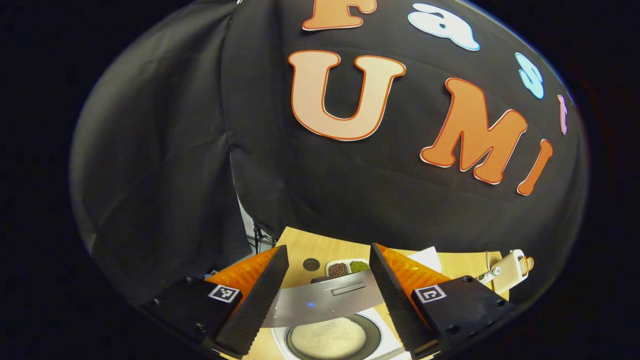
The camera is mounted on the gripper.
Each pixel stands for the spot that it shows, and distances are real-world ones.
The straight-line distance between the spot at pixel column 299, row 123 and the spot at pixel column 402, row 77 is 12.9 inches.
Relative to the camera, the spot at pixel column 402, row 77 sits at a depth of 12.8 inches.
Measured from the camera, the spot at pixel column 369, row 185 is 20.6 inches away.
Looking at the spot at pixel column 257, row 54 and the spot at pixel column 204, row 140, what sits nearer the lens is the spot at pixel column 257, row 54.
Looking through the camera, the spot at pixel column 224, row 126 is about 21.7 inches away.
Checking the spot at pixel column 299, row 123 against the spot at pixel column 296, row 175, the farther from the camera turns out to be the spot at pixel column 296, row 175.
